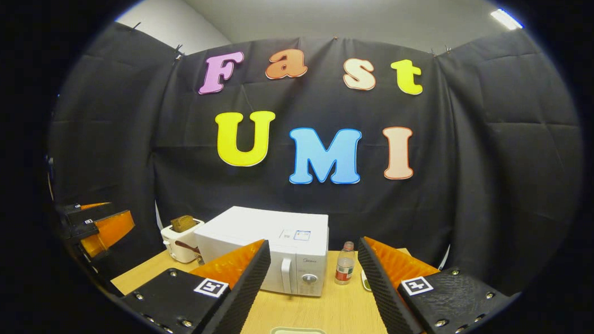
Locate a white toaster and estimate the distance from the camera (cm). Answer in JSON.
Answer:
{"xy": [181, 241], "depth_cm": 53.4}

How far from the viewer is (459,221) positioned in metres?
0.618

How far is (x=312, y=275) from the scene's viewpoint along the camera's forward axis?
41.3 cm

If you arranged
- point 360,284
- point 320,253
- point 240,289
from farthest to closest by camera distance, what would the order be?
point 360,284 → point 320,253 → point 240,289

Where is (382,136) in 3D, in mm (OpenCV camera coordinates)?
(428, -175, 821)

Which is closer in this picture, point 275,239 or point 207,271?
point 207,271

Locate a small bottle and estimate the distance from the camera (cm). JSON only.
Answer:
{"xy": [344, 264], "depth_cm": 48.7}

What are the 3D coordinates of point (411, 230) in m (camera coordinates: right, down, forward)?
(0.626, 0.402, 0.796)

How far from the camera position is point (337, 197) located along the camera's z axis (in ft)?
2.806

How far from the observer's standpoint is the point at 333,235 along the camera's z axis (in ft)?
2.824

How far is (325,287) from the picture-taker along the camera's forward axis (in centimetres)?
50.0

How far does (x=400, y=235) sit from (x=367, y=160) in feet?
1.680

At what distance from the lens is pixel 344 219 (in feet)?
2.796

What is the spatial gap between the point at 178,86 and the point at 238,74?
42.5 centimetres

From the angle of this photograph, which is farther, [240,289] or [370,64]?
[370,64]

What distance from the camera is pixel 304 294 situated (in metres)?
0.440

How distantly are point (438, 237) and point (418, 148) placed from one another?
63.1 cm

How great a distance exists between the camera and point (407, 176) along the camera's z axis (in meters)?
0.805

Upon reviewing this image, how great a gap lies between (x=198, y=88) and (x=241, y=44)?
42.9cm
